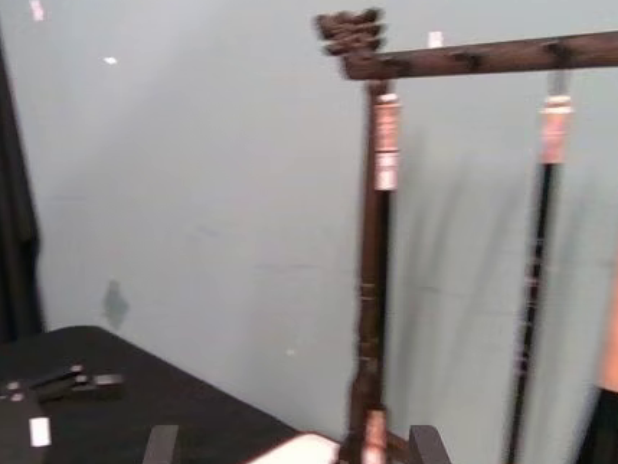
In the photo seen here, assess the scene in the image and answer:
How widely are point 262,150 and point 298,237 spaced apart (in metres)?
0.09

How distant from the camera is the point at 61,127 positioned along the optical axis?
2.593 ft

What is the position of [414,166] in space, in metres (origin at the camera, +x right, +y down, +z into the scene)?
(0.080, -0.050, 0.446)

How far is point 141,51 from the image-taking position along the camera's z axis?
64.2cm

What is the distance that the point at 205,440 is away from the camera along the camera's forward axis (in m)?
0.54

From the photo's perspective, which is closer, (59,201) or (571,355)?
(571,355)

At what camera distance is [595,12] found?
0.35 metres

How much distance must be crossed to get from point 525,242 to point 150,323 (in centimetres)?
49.7

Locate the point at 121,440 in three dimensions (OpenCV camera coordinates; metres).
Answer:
(-0.184, 0.205, 0.535)

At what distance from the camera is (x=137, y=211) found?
70.2cm

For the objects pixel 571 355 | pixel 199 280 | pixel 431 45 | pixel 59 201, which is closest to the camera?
pixel 571 355

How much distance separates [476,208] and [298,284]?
194 millimetres

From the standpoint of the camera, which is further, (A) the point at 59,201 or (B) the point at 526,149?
(A) the point at 59,201

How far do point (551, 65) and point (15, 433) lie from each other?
339 millimetres

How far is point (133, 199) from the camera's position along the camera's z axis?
27.75 inches

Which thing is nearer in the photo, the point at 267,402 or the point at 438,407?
the point at 438,407

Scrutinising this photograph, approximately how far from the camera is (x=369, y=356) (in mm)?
359

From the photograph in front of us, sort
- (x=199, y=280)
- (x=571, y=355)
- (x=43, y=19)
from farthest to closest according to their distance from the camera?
(x=43, y=19) > (x=199, y=280) > (x=571, y=355)

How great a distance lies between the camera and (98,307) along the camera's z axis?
0.81 m

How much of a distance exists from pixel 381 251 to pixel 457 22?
183 millimetres

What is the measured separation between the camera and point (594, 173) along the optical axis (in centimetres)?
36.5

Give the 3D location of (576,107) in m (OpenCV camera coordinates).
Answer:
(0.165, -0.076, 0.366)

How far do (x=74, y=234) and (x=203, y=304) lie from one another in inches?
11.70
